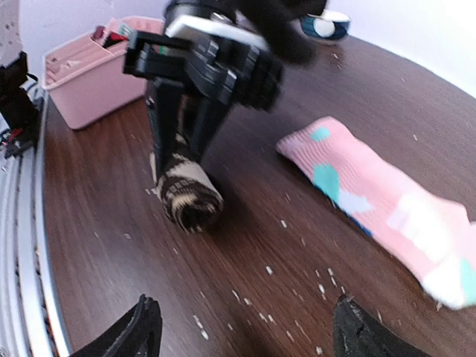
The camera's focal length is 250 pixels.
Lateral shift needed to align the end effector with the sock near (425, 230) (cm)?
About 15 centimeters right, I think.
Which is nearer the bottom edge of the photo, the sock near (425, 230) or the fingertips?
The fingertips are closer to the bottom edge than the sock near (425, 230).
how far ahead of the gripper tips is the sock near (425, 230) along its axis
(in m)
Approximately 0.07 meters.
